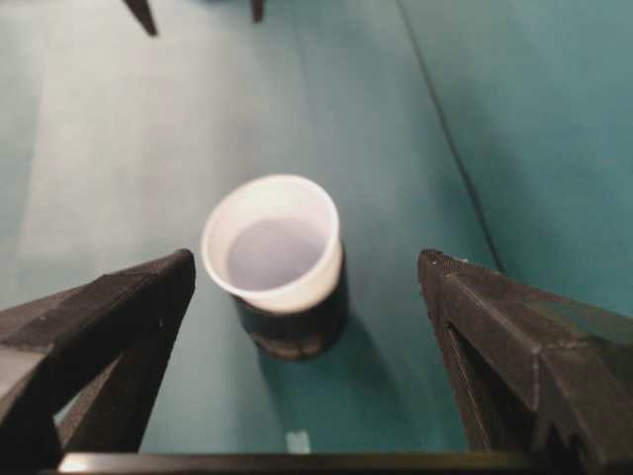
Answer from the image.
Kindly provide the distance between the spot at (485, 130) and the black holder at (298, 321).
24.3 cm
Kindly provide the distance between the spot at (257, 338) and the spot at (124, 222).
16.3 cm
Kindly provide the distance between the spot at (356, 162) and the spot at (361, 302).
12.5 cm
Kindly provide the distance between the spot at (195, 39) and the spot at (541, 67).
31.7 cm
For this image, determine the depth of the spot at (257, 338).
37.5 cm
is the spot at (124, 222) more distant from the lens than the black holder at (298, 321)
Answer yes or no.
Yes
